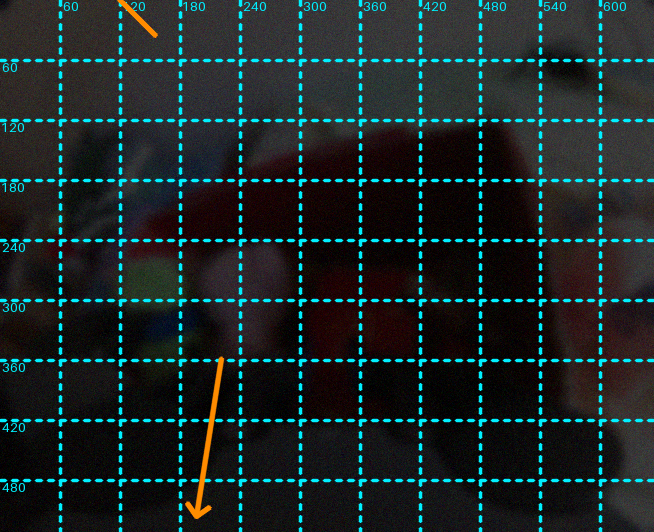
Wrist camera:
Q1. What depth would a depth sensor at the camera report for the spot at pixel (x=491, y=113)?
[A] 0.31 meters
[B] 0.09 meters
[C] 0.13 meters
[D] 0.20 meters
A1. A

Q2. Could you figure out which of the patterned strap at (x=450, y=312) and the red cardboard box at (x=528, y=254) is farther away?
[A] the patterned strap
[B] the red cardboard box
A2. A

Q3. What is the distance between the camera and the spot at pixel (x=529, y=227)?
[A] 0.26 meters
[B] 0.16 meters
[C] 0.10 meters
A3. C

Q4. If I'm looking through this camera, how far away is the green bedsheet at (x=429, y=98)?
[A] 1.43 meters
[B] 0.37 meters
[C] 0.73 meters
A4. B

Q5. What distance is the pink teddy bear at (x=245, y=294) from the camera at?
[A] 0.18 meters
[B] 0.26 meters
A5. A

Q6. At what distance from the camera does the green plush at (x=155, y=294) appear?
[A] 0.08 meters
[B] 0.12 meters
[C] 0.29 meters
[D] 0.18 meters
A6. D

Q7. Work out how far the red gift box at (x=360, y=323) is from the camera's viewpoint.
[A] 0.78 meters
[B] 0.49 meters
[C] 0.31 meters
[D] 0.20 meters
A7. D

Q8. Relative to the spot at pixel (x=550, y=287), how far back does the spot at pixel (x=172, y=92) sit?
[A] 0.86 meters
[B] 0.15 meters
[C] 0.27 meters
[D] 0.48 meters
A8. D

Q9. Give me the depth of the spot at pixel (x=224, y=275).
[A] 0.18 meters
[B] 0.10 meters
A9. A

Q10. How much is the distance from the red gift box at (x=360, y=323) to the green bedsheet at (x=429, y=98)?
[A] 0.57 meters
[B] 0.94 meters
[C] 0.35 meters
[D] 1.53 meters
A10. C

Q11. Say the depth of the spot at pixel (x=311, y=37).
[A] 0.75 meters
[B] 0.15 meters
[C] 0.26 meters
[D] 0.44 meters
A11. D

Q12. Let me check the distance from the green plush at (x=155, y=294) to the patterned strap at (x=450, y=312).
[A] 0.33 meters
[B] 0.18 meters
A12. B

